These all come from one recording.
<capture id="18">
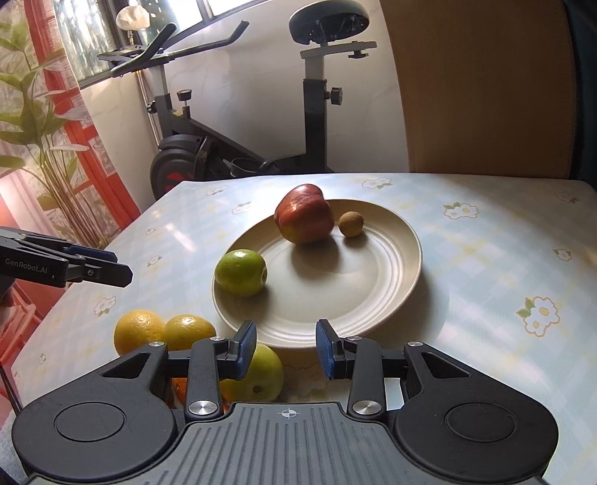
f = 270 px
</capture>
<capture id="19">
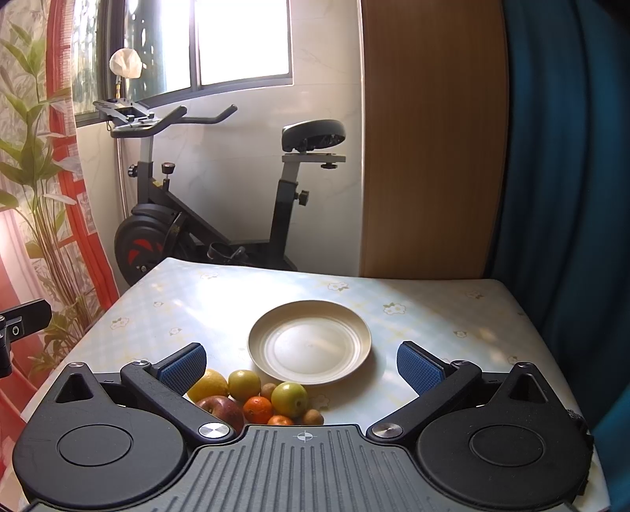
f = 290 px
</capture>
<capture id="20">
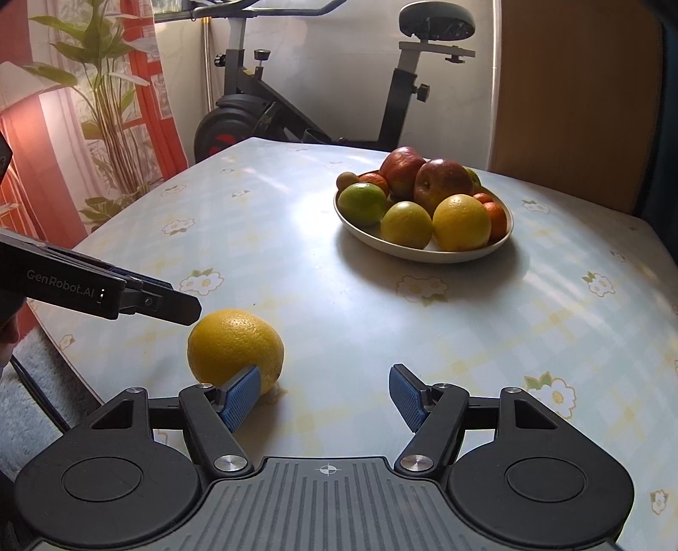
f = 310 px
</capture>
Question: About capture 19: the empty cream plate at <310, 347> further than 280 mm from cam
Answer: yes

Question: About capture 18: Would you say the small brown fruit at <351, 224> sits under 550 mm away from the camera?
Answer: yes

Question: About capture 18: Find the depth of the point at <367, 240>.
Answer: roughly 280 mm

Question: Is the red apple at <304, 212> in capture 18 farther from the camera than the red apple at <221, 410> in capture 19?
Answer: no

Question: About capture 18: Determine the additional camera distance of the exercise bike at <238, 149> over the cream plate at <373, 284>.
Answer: roughly 645 mm

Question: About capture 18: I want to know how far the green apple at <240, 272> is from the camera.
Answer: roughly 244 mm

